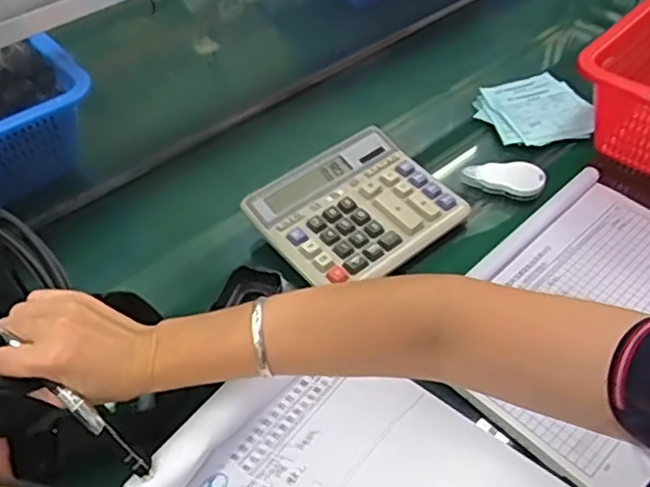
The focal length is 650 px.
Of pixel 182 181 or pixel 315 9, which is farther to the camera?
pixel 315 9

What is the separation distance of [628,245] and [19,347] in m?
0.552

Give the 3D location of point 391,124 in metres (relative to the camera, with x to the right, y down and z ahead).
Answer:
(0.131, -0.233, 1.271)

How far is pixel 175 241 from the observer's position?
39.60 inches

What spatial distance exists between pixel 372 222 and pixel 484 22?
2.370ft

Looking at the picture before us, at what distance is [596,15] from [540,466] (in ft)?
4.482

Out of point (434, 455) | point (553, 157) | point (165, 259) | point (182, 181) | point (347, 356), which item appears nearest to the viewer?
point (347, 356)

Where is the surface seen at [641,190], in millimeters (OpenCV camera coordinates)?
(342, -57, 700)

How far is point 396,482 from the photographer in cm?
48.4

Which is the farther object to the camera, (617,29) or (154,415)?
(617,29)

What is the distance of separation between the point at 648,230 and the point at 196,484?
493 mm

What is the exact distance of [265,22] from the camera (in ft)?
3.855

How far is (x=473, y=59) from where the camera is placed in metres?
1.299

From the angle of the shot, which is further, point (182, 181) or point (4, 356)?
point (182, 181)

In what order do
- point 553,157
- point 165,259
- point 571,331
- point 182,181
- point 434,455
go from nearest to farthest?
point 571,331 → point 434,455 → point 553,157 → point 182,181 → point 165,259

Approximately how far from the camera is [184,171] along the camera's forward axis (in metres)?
0.921

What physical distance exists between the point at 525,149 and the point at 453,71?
61.6 cm

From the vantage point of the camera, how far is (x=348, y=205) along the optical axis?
0.655 m

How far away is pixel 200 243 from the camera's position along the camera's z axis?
3.337 feet

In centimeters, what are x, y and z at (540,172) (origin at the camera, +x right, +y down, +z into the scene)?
(23.6, -7.8, 71.0)

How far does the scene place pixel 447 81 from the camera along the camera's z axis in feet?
4.365

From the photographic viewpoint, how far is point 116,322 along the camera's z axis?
1.551 feet

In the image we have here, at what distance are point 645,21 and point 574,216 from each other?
30.0cm
